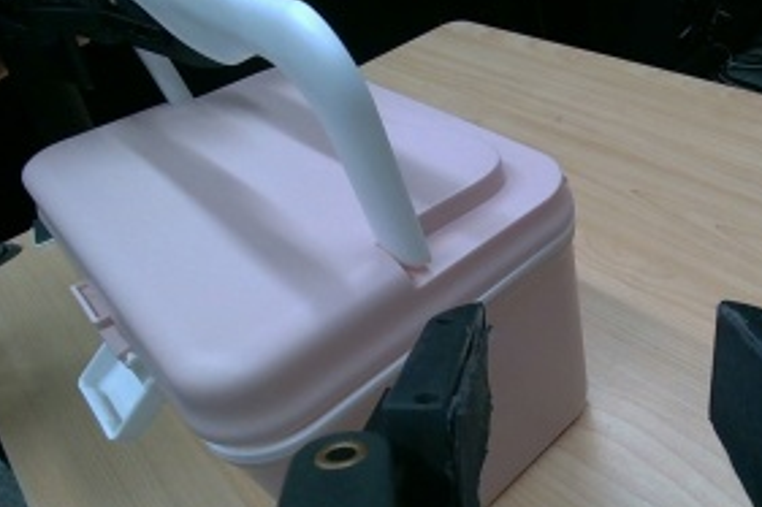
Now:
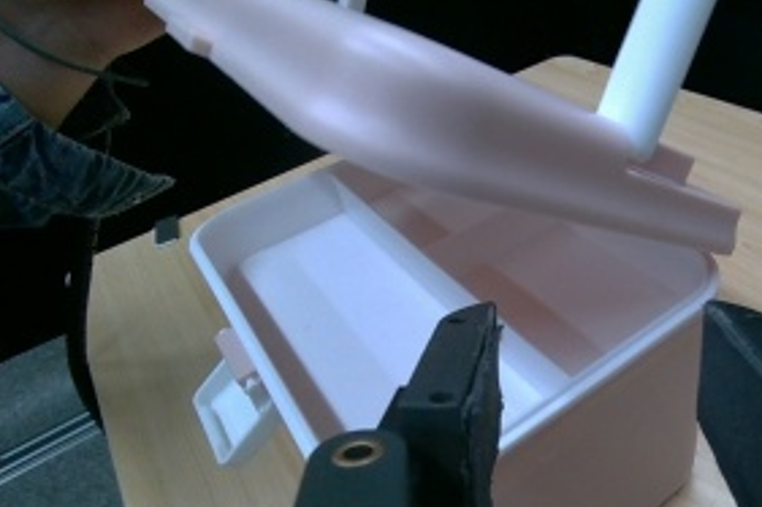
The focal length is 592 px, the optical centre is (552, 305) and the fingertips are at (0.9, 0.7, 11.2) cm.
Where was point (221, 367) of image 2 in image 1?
[102, 350]
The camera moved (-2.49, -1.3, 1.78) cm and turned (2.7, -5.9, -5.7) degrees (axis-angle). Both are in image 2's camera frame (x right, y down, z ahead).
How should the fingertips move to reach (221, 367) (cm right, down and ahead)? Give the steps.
Same point in image 1: (102, 350)
Lens distortion: small
With the camera's turn undone = (102, 350) rotated by (-2.7, 5.9, 5.7) degrees = (187, 335)
Shift in x = 187 − 221 = -34 px
Pixels from centre = 187 − 552 = -365 px
Depth = (focal length × move right − pixels from centre × move ahead) / shift = (592 × (-2.49) − (-365) × 1.78) / (-34) = (-1474.08 − (-649.7)) / (-34) = -824.38 / (-34) = 24.2 cm
Right of the camera = (x − centre x) × depth / focal length = (221 − 552) × 24.2 / 592 = -13.5 cm
Down from the camera = (y − centre y) × depth / focal length = (367 − 305) × 24.2 / 592 = 2.5 cm
From the fingertips = (right, down, depth) − fingertips = (-13.5, 2.5, 24.2) − (0.9, 0.7, 11.2) = (-14.4, 1.8, 13.0) cm
Between the fingers? no
